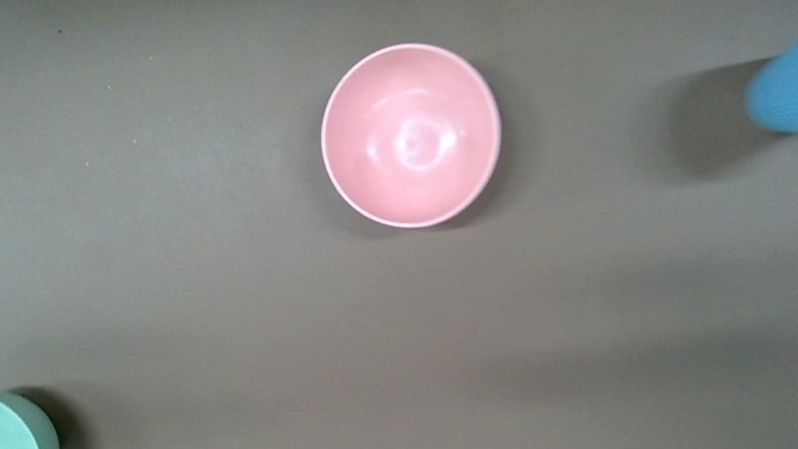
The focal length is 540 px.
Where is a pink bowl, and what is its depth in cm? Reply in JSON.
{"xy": [410, 125], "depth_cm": 45.6}
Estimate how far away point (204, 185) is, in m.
0.511
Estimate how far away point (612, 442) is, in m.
0.482
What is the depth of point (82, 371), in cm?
57.6
